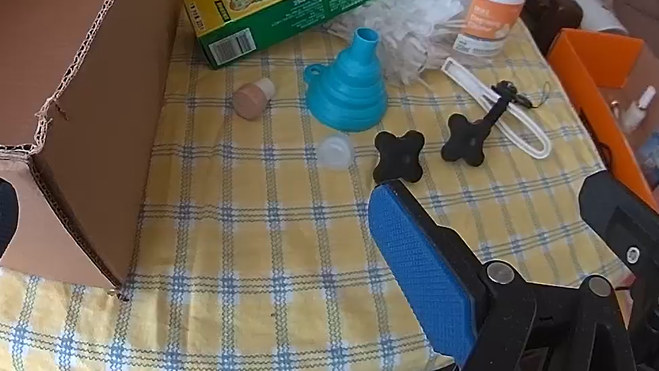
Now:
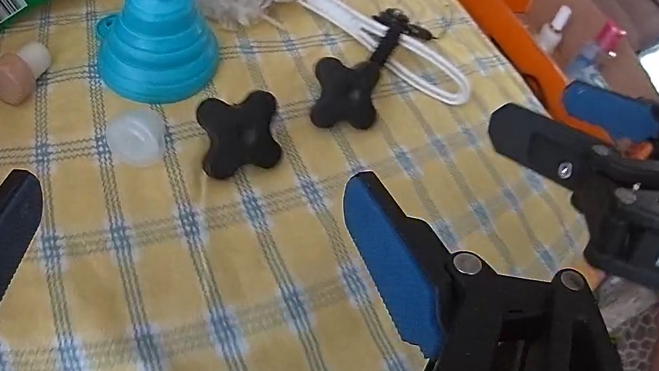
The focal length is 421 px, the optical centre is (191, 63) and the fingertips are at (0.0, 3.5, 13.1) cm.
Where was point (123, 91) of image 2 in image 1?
[324, 120]
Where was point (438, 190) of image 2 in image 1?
[516, 216]
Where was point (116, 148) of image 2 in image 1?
[322, 157]
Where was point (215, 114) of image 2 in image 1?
[386, 142]
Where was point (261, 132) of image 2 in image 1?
[413, 158]
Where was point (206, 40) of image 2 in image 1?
[383, 92]
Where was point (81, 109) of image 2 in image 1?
[296, 128]
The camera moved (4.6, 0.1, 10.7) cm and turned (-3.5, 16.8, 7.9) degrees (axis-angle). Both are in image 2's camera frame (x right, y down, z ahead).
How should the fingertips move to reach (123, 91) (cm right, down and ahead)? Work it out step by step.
Match in image 1: (324, 120)
Lens distortion: too large to triangulate
Estimated depth: about 21.0 cm
Right of the camera = (x - centre x) * depth / focal length = (123 - 191) * 21.0 / 421 = -3.4 cm
Down from the camera = (y - centre y) * depth / focal length = (91 - 63) * 21.0 / 421 = 1.4 cm
From the fingertips = (right, down, depth) - fingertips = (-3.4, 1.4, 21.0) - (0.0, 3.5, 13.1) = (-3.4, -2.1, 7.9) cm
Would closing now pinch that exact spot? no
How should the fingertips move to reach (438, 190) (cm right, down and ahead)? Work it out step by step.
Match in image 1: (516, 216)
Lens distortion: too large to triangulate
Estimated depth: about 18.4 cm
Right of the camera: about 12.8 cm
Down from the camera: about 6.6 cm
From the fingertips = (right, down, depth) - fingertips = (12.8, 6.6, 18.4) - (0.0, 3.5, 13.1) = (12.8, 3.1, 5.3) cm
Would closing now pinch that exact spot? no
